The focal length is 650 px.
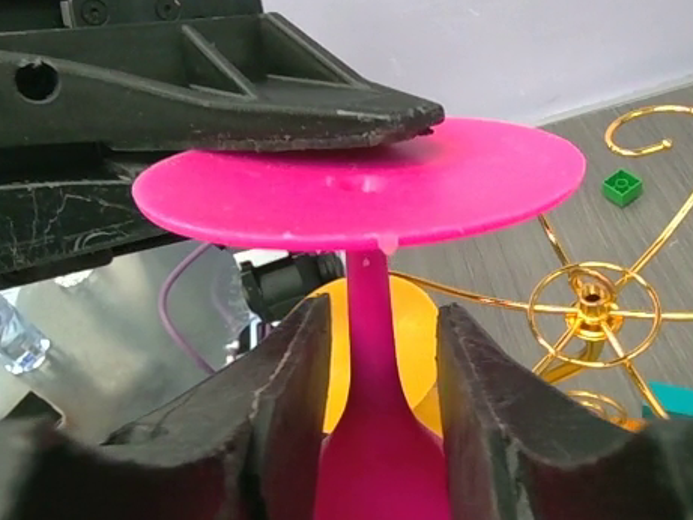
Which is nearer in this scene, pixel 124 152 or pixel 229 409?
pixel 229 409

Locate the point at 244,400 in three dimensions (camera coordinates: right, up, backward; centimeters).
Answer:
(-1.4, -1.9, -8.9)

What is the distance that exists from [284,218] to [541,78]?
33.87 inches

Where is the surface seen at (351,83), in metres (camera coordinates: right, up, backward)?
(0.001, 0.039, -0.143)

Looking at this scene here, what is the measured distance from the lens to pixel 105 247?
0.146 metres

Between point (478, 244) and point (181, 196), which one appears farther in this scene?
point (478, 244)

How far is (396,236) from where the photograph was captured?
9.3 centimetres

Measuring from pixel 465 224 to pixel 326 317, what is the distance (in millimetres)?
57

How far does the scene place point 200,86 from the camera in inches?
6.09

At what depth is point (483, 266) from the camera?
28.43 inches

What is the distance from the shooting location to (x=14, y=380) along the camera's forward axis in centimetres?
80.9

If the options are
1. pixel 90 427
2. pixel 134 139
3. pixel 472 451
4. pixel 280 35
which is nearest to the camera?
pixel 472 451

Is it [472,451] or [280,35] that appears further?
[280,35]

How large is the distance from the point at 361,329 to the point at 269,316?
0.510 meters

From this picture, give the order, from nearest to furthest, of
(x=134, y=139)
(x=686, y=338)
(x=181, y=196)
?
1. (x=181, y=196)
2. (x=134, y=139)
3. (x=686, y=338)

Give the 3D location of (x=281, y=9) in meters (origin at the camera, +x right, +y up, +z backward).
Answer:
(-0.077, 0.301, -0.777)

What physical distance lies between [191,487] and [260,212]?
0.190 ft

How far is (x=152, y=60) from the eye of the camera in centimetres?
15.5

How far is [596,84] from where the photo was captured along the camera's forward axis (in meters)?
0.890

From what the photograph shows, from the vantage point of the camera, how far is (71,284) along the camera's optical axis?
2.973 feet

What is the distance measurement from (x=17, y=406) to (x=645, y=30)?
36.00 inches

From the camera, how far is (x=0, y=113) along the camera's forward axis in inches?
5.22
